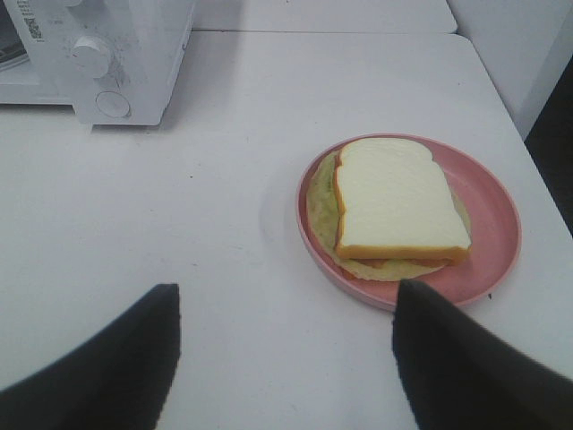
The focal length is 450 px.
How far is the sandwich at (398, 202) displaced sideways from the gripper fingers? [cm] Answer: right: 10.6 cm
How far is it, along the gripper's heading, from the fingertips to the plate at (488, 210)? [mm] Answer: 307 mm
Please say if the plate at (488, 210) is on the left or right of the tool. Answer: right
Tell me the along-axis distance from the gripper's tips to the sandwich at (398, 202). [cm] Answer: 27.0 cm
